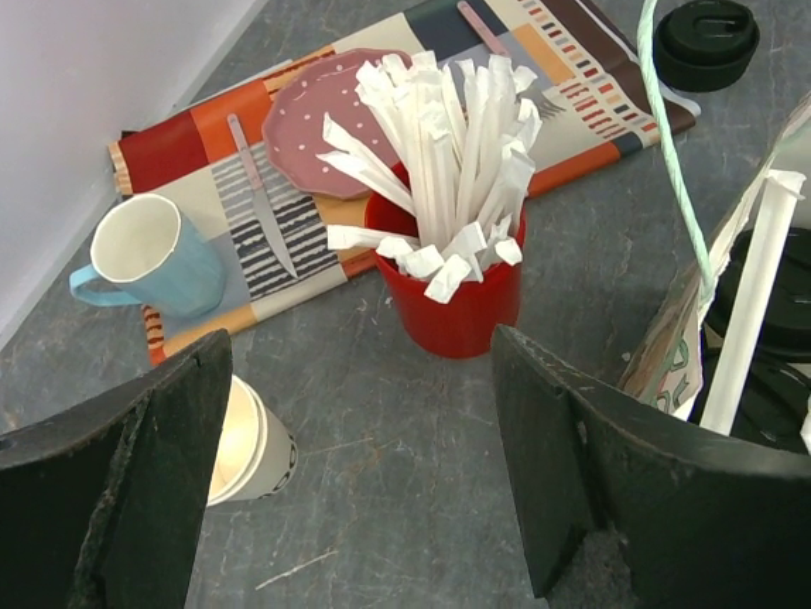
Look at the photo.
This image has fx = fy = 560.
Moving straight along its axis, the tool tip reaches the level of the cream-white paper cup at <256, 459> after fifty-two millimetres.
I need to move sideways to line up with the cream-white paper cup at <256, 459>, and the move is sixty-nine millimetres to the left.
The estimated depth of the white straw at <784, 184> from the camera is two hundred twenty-one millimetres.
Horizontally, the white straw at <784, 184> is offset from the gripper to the right.
